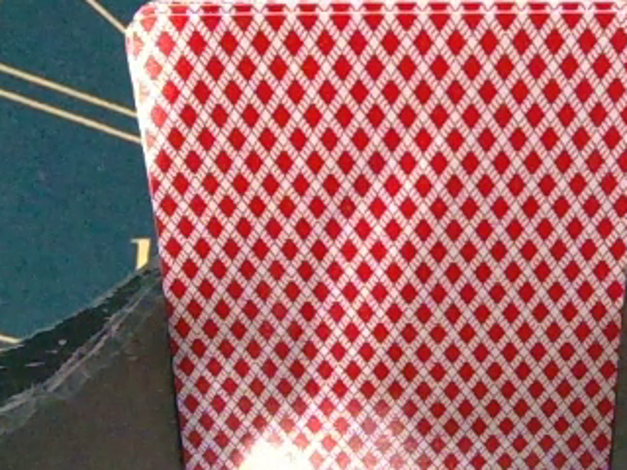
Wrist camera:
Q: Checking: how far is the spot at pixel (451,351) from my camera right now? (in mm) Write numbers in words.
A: One hundred sixteen millimetres
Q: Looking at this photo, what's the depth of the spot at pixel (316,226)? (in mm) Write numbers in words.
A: One hundred eleven millimetres
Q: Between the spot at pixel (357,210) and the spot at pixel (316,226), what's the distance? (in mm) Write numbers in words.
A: Six millimetres
